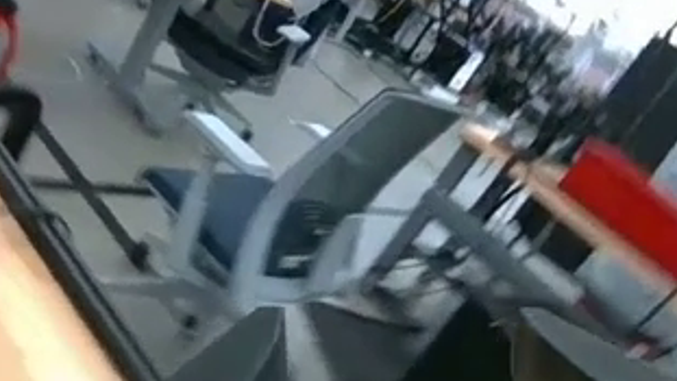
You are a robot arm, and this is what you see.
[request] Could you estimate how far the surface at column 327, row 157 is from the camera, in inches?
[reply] The surface at column 327, row 157 sits about 61.1 inches away.
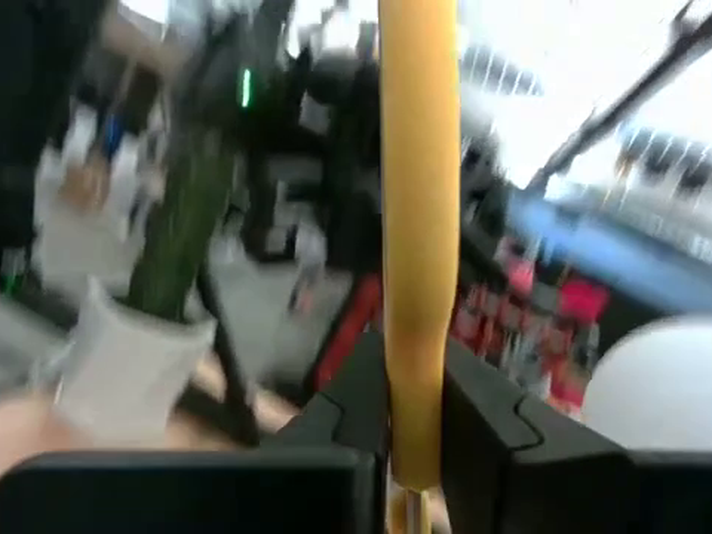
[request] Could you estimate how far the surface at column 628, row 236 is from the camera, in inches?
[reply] The surface at column 628, row 236 sits about 156.6 inches away.
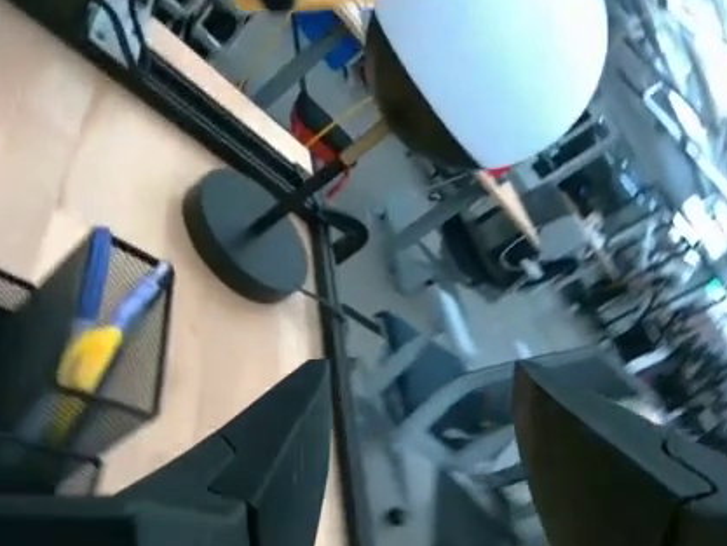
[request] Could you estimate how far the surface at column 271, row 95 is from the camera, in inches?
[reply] The surface at column 271, row 95 sits about 103.3 inches away.
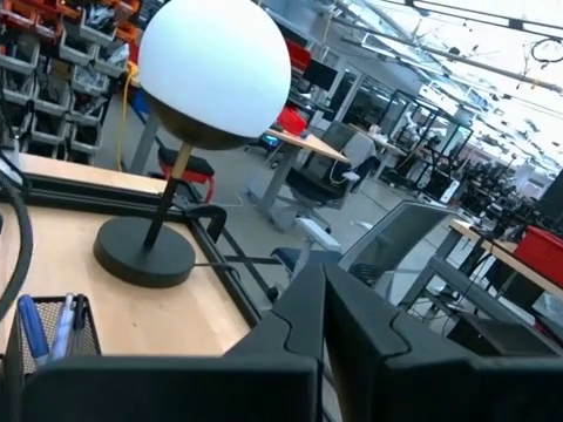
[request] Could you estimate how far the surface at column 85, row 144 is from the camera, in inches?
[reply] The surface at column 85, row 144 sits about 82.3 inches away.
